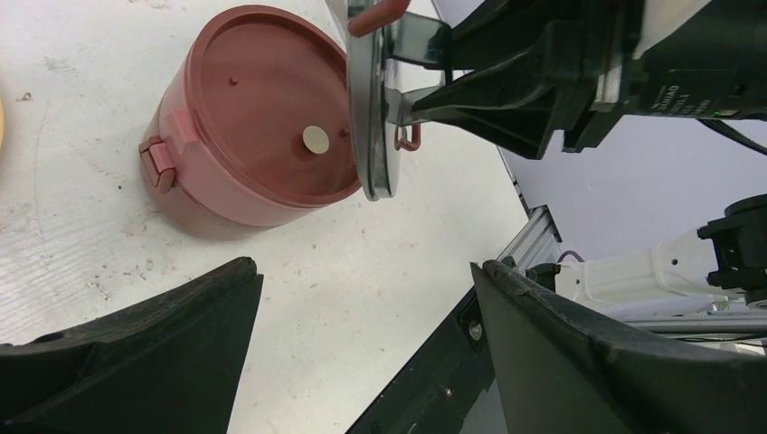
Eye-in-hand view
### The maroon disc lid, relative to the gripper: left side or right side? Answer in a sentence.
For alignment with the maroon disc lid, the direction of travel is left.

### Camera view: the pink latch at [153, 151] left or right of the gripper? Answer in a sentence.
Relative to the end effector, the pink latch at [153, 151] falls on the left.

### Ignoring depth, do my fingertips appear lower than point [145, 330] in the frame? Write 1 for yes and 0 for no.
0.

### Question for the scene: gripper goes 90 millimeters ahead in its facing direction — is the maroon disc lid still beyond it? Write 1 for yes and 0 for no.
1

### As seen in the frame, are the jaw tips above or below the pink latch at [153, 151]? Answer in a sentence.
The jaw tips appear below the pink latch at [153, 151] in the frame.

